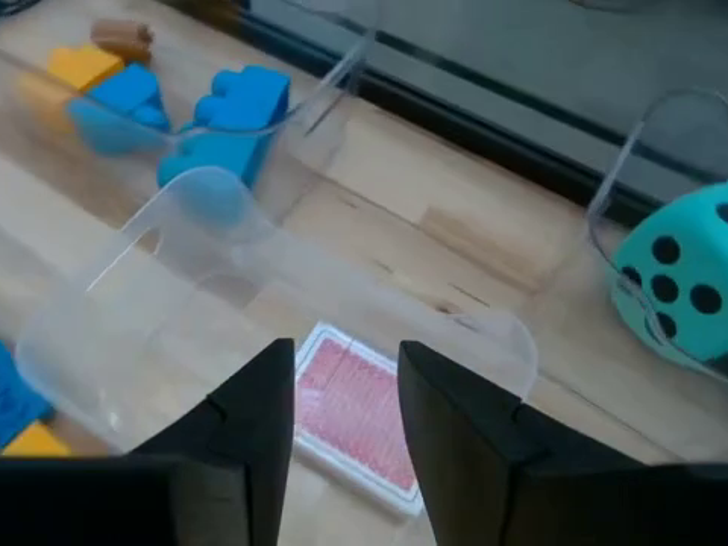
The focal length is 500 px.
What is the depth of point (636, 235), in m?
0.30
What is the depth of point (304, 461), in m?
0.26
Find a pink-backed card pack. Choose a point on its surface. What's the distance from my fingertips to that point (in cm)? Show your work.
Where the fingertips would meet: at (349, 359), depth ~ 10.9 cm
Pink-backed card pack: at (351, 439), depth ~ 27.2 cm
Forward = object depth - fingertip depth = 27.2 - 10.9 = 16.3 cm
Right of the fingertips ~ 1.7 cm
Down from the fingertips ~ 7.2 cm
Distance = sqrt(forward**2 + right**2 + down**2) = sqrt(16.3**2 + 1.7**2 + 7.2**2) = 17.9 cm
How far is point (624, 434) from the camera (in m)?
0.28
